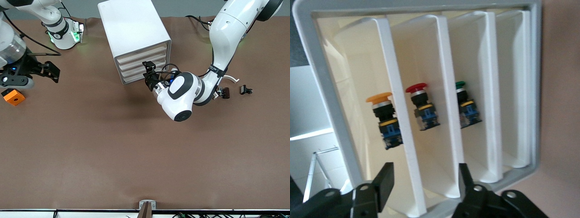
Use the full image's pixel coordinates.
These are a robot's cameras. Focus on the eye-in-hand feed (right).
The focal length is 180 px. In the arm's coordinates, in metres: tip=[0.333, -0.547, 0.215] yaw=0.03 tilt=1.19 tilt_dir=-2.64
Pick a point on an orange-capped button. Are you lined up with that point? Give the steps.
Orange-capped button: pixel (384, 119)
Spot straight below the gripper: (573, 121)
Error right in the image ≈ -0.116 m
Error up in the image ≈ 0.002 m
Image right, in the arm's axes = (cos(yaw), sin(yaw)) = (cos(0.03), sin(0.03)) = (1.000, 0.030)
Image up, in the arm's axes = (-sin(yaw), cos(yaw)) = (-0.030, 1.000)
Move = error right × image right + error up × image up = -0.116 × (1.000, 0.030) + 0.002 × (-0.030, 1.000) = (-0.116, -0.001) m
Goal = tip + move = (0.333, -0.547) + (-0.116, -0.001) = (0.217, -0.548) m
Distance to move = √((-0.116)² + (-0.001)²) = 0.116 m
Lined up (within 0.02 m)? 0.116 ≥ 0.02, so no
